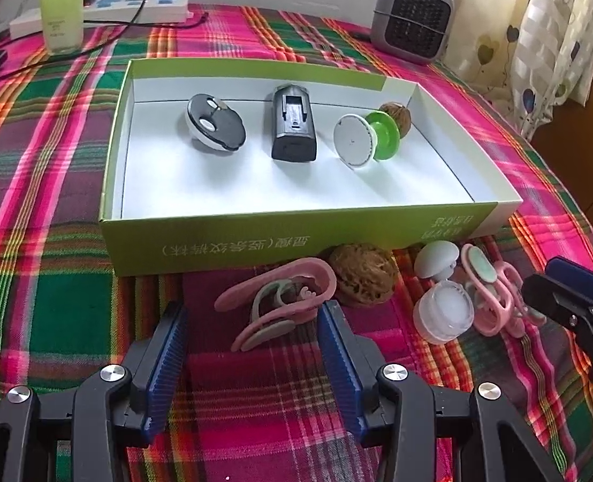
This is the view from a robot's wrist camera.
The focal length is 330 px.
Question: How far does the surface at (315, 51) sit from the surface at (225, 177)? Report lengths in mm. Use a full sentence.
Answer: Measured in 3D, the distance from the surface at (225, 177) to the surface at (315, 51) is 253 mm.

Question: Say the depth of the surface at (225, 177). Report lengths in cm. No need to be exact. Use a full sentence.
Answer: From the viewpoint of this photo, the surface at (225, 177) is 17 cm away.

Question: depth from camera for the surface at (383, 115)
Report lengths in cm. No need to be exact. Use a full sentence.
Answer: The z-distance from the camera to the surface at (383, 115) is 20 cm.

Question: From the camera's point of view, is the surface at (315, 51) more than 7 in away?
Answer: Yes.

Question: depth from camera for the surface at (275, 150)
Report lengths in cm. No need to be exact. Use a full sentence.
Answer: The camera is separated from the surface at (275, 150) by 19 cm.

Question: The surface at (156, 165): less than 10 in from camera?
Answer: Yes.

